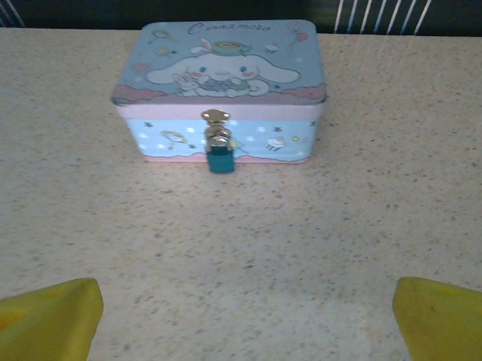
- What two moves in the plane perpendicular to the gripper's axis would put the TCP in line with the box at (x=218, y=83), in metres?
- Shift 0.022 metres left and 0.039 metres up.
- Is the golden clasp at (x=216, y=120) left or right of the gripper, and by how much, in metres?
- Something like 0.023 metres left.
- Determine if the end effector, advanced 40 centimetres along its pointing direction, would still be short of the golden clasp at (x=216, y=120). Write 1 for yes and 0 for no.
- 0
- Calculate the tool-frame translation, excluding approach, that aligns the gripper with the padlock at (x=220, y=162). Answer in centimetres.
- Move 2.2 centimetres left and 3.0 centimetres down.
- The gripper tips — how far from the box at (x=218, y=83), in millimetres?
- Estimated at 191 millimetres.
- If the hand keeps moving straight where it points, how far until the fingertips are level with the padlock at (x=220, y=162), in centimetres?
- Around 18.2 centimetres to go.
